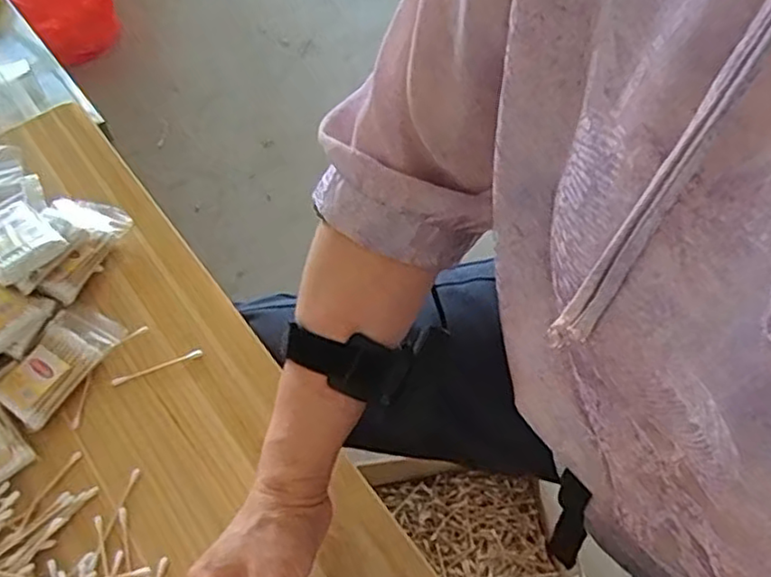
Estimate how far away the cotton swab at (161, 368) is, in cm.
53.9
